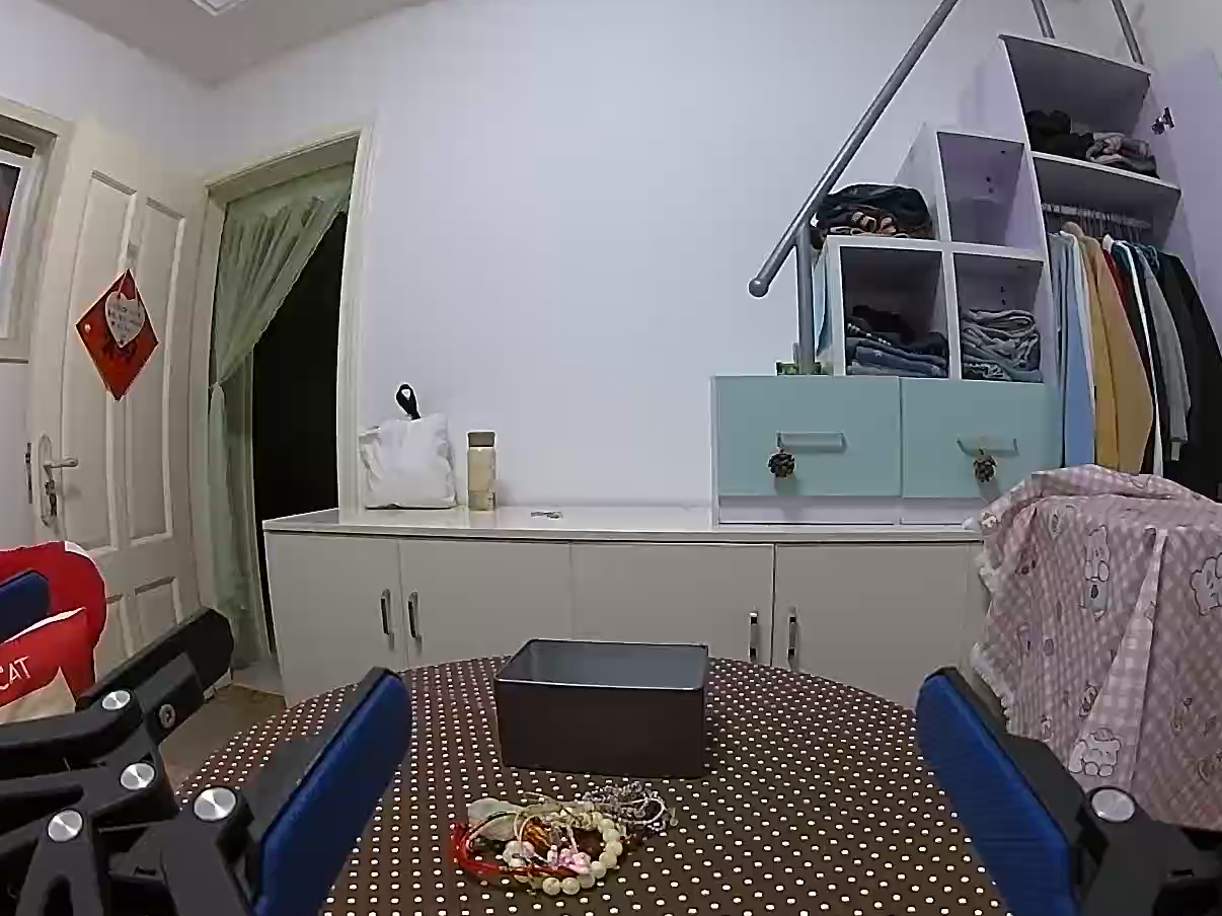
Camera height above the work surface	22.2 cm.
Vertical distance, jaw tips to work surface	17.4 cm.
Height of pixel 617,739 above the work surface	2.8 cm.
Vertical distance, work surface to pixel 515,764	0.0 cm.
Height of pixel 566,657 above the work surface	5.2 cm.
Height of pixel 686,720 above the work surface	4.4 cm.
